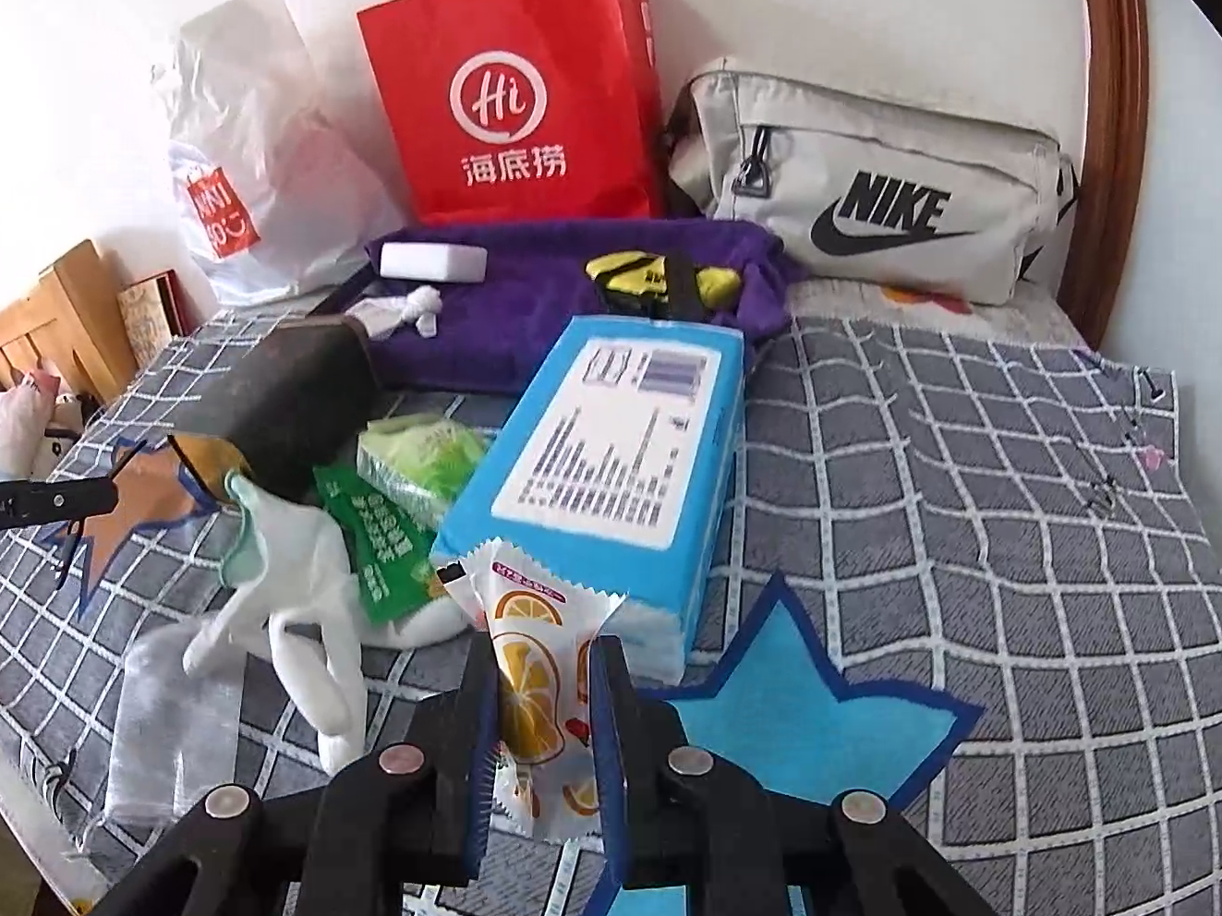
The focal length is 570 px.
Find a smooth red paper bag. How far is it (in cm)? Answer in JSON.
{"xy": [515, 79], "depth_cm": 36.9}
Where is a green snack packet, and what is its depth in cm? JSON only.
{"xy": [397, 580], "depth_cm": 23.5}
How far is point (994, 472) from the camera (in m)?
0.24
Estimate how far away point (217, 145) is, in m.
0.38
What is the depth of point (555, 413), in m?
0.23
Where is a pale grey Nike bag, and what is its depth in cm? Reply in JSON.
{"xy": [869, 188], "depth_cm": 33.4}
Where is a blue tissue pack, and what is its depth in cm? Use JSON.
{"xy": [608, 467], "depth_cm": 20.5}
